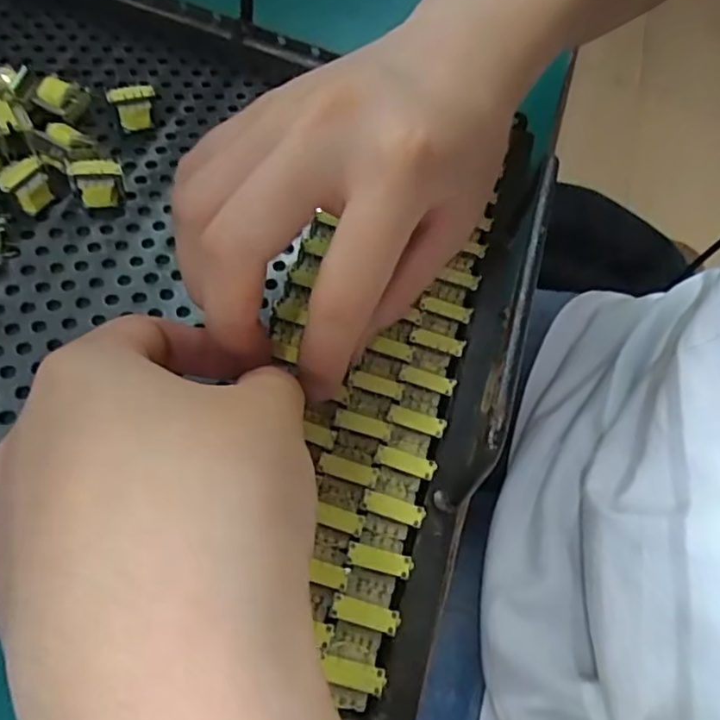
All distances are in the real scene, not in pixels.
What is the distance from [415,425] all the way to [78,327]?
127mm

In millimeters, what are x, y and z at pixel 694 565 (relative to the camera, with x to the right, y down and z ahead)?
(151, 93, 281)

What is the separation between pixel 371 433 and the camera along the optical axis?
0.690 ft

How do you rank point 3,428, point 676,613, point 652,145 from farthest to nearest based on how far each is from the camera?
point 652,145, point 676,613, point 3,428

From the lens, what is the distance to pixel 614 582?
0.294 metres

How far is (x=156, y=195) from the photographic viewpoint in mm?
266

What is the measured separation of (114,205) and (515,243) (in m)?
0.167

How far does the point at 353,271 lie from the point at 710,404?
218 mm

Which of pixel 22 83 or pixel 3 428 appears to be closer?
pixel 3 428

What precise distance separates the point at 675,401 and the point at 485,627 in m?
0.150

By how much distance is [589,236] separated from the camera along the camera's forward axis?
688 millimetres

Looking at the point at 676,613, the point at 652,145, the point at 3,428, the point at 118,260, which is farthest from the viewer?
the point at 652,145

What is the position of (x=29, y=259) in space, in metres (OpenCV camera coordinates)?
(-0.126, -0.038, 0.240)

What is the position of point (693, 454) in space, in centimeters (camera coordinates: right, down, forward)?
(16.0, 4.5, 29.9)

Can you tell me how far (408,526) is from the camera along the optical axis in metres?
0.197

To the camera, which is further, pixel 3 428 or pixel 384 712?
pixel 3 428

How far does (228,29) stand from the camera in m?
0.305

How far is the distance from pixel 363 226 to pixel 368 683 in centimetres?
12.6

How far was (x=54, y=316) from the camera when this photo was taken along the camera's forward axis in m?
0.229

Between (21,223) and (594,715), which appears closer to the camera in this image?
(21,223)

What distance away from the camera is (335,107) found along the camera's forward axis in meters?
0.172

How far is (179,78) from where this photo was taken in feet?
0.997

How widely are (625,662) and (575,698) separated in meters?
0.033
